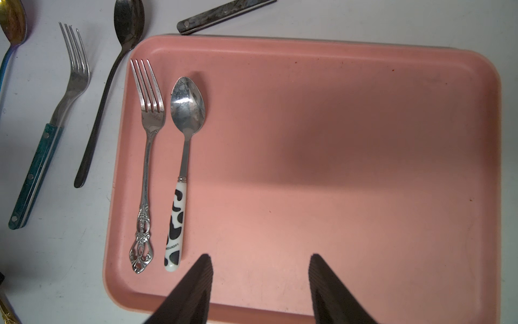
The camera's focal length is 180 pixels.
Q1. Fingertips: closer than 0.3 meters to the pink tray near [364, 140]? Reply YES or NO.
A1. YES

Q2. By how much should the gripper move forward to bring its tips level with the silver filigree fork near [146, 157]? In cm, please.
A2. 11.6 centimeters

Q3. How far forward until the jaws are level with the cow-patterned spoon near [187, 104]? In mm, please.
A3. 129 millimeters

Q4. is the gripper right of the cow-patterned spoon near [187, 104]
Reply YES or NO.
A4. YES

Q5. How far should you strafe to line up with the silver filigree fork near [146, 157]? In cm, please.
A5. Left 12.5 centimeters

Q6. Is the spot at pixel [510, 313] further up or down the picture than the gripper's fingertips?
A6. Down

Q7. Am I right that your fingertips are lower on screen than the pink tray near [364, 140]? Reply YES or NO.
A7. YES

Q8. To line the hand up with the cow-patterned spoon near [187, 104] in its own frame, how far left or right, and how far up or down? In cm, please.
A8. Left 7.6 centimeters; up 5.3 centimeters

